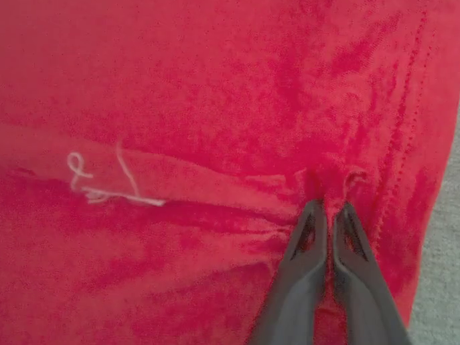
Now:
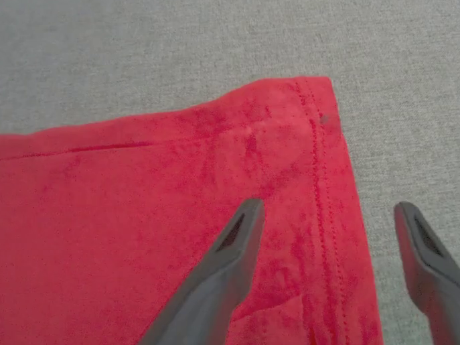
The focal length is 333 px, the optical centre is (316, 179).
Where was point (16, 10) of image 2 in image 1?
out of view
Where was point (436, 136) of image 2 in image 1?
out of view
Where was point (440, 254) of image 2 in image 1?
on the gripper
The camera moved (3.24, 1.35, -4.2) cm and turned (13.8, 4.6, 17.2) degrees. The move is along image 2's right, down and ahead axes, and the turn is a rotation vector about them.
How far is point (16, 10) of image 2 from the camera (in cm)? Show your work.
In image 1: out of view, so can't triangulate
Estimated depth: about 22.5 cm
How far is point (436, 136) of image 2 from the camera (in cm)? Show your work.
In image 1: out of view, so can't triangulate
Estimated depth: about 15.7 cm
